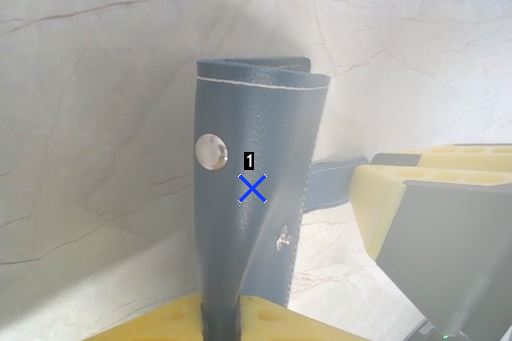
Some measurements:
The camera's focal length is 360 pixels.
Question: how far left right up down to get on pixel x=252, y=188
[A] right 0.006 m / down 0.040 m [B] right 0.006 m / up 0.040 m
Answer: [B]

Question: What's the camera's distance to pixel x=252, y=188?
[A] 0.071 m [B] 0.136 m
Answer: [A]

